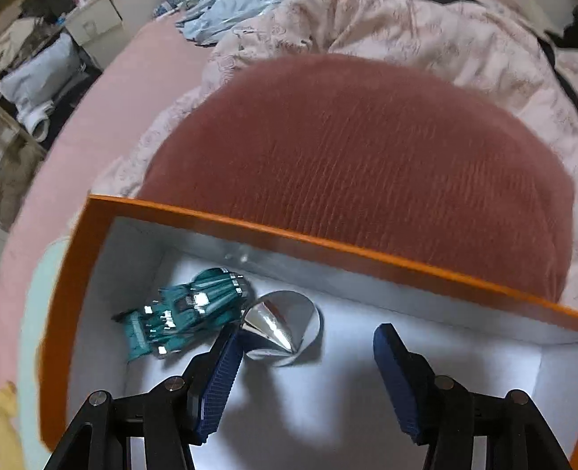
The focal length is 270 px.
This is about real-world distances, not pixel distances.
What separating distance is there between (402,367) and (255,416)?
75 millimetres

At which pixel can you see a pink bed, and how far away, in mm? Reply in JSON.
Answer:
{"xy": [99, 108], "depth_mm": 560}

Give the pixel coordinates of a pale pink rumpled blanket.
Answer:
(397,19)

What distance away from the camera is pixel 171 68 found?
0.545 meters

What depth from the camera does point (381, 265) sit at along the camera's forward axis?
68 millimetres

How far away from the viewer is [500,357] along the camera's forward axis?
9.5cm

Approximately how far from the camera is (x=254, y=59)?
0.949ft

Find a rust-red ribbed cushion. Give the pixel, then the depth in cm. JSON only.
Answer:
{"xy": [352, 153], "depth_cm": 11.2}

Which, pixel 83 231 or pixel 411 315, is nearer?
pixel 83 231

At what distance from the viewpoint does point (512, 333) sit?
9.0 cm

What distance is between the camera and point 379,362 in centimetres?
9.7

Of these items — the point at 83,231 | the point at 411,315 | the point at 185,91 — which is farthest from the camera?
the point at 185,91

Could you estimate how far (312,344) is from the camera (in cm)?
11.6

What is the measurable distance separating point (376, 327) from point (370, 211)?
2.04 inches

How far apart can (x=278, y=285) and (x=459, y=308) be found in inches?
3.14

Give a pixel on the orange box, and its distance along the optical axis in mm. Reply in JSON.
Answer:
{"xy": [397, 264], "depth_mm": 64}

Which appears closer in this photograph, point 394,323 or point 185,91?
point 394,323

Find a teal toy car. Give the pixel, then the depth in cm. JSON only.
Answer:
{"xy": [183, 318], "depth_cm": 10.8}

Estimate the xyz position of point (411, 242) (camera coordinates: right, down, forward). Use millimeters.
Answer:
(47, 2, 97)

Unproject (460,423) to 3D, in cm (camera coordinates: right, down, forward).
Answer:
(4.4, 4.8, 4.8)

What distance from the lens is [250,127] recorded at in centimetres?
13.3

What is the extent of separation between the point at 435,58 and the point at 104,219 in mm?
338
